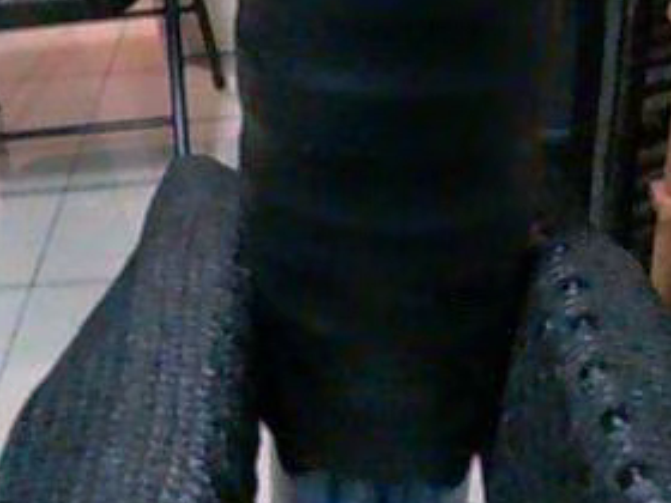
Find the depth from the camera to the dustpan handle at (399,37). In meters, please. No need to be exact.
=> 0.06 meters
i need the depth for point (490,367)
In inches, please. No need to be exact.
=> 3 inches
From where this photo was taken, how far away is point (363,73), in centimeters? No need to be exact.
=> 7 centimeters
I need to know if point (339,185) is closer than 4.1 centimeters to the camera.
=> No
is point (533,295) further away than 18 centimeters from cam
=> No
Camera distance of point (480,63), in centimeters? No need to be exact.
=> 7 centimeters
